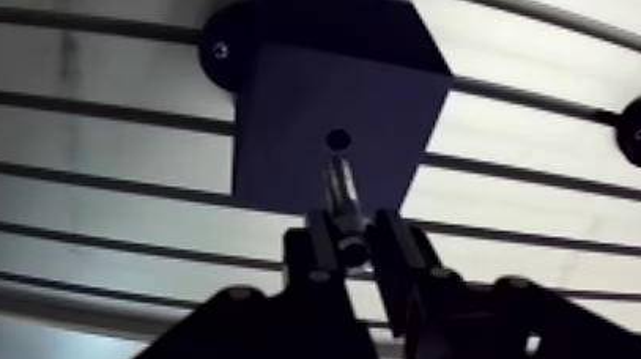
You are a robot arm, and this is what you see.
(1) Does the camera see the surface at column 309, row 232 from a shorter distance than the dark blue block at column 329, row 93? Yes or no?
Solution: yes
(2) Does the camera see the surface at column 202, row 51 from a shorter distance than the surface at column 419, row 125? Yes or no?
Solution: no
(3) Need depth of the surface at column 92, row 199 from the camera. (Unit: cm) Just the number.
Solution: 33.8
